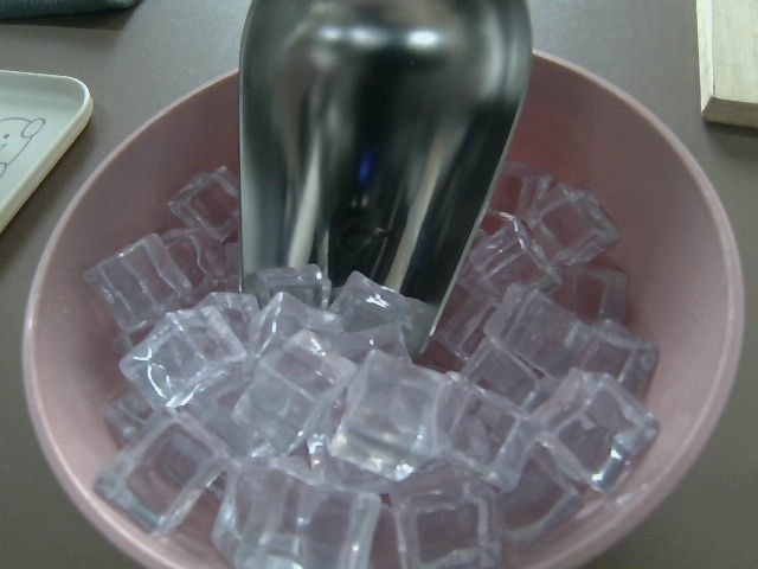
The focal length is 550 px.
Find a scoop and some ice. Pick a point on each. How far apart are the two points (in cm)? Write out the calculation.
Scoop: pixel (380, 106), depth ≈ 19.4 cm
Ice: pixel (577, 427), depth ≈ 15.2 cm
Difference in the image plane ≈ 11.6 cm
Depth difference = 19.4 - 15.2 = 4.2 cm
Distance = √(difference in the image plane² + depth difference²) = √(11.6² + 4.2²) = 12.3 cm
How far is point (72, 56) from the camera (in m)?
0.402
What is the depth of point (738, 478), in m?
0.210
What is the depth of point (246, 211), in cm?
19.6
